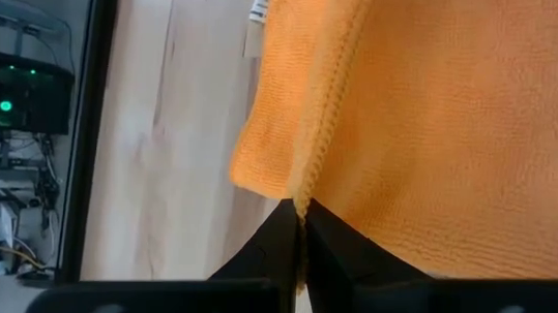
Input: the spot at [253, 267] further than 14 centimetres from cam
Output: No
Input: If I'm looking through this camera, how far away is the spot at [476, 162]? No need to be exact. Use a full sentence.
Output: The estimated depth of the spot at [476, 162] from the camera is 13 centimetres.
Input: Next: the spot at [60, 74] or the spot at [199, 205], which is closer to the camera? Use a full sentence.
Output: Of the spot at [60, 74] and the spot at [199, 205], the one in front from the camera's view is the spot at [199, 205].
